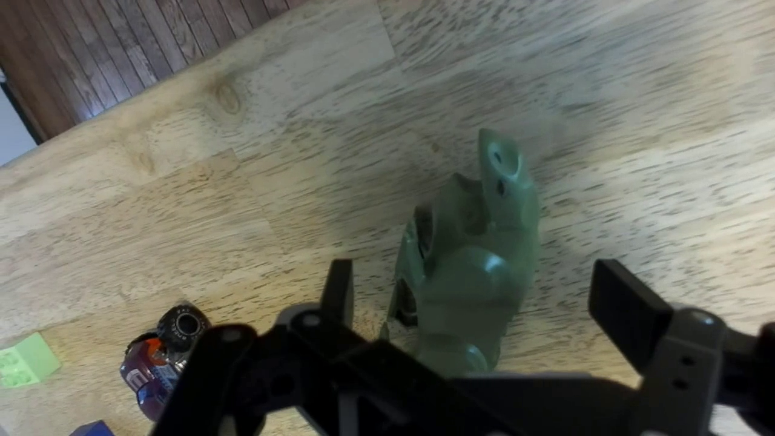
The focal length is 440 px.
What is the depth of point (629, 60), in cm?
17.3
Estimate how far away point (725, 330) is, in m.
0.11
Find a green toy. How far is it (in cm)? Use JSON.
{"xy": [28, 359], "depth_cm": 31.9}
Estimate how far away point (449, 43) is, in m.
0.19
